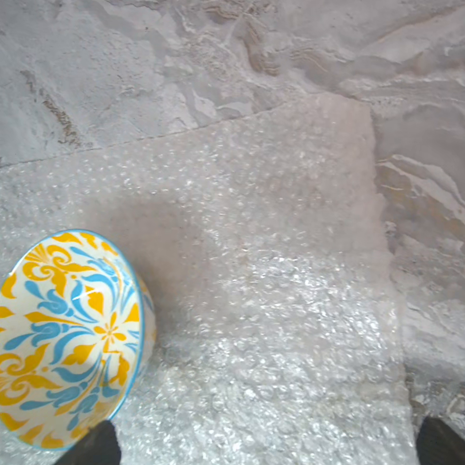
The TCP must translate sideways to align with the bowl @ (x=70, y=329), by 14cm left.
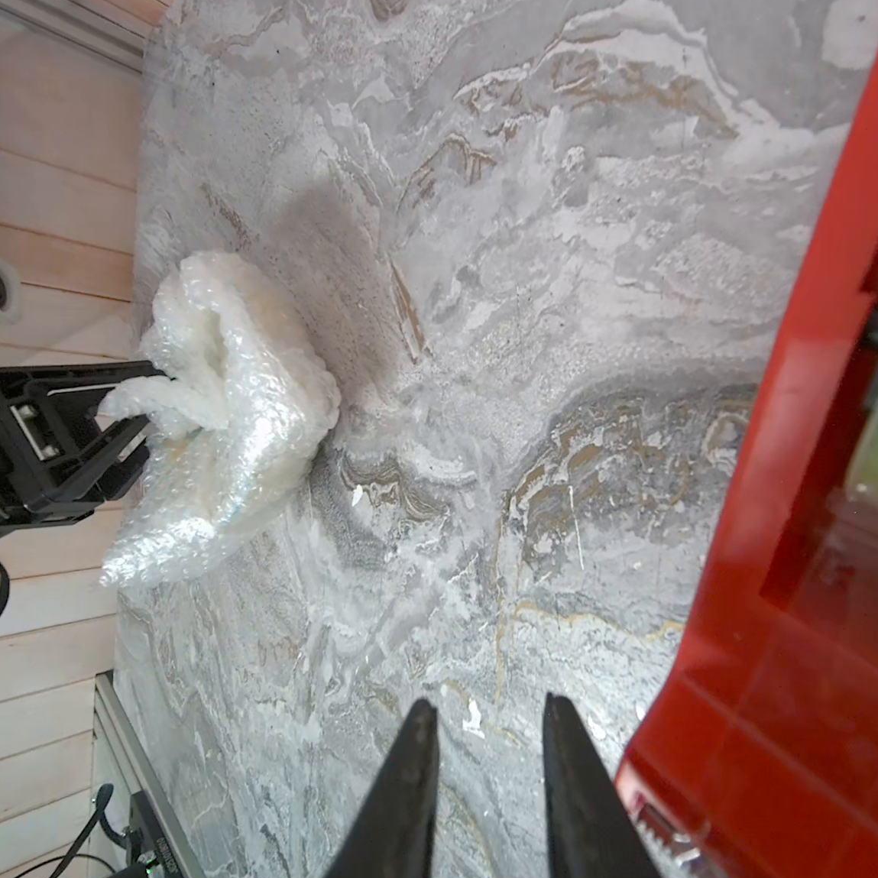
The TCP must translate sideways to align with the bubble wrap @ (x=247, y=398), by 12cm left.
